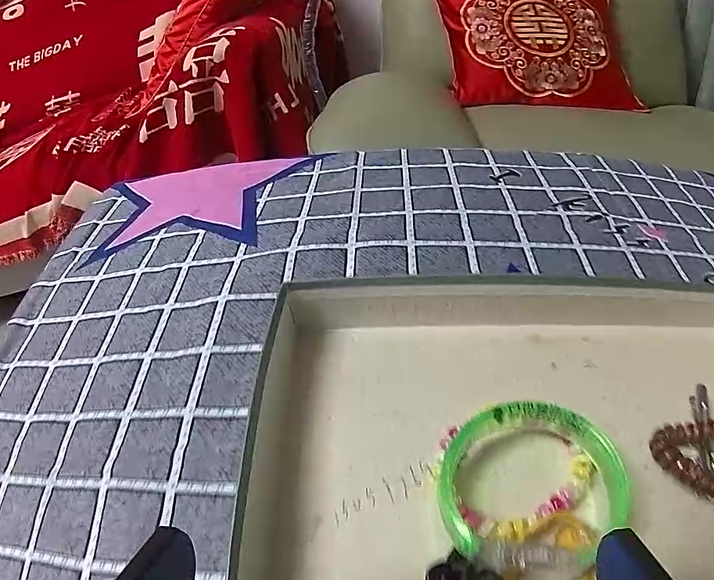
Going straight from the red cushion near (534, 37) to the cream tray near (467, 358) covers 86.9 cm.
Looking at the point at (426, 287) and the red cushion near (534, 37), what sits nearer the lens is the point at (426, 287).
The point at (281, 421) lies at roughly 20.9 cm from the camera.
